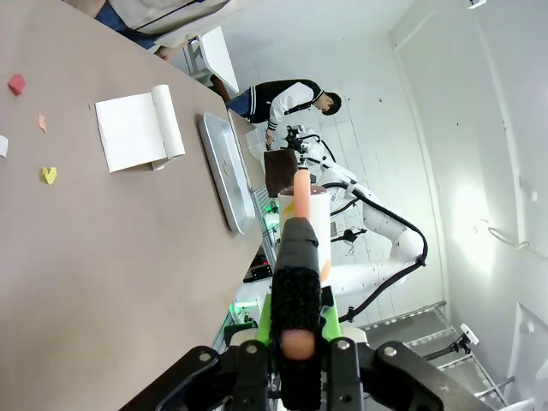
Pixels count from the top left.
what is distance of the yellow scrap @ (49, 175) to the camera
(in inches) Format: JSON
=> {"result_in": 10.2}
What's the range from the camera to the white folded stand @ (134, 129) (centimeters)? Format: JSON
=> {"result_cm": 39.0}
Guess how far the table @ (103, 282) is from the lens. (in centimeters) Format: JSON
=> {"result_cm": 31.1}
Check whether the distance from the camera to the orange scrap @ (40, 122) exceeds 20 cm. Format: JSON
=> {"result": true}
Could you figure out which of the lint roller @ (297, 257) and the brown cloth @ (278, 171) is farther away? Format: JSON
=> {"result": "brown cloth"}
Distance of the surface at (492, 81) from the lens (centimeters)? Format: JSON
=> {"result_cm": 189.7}
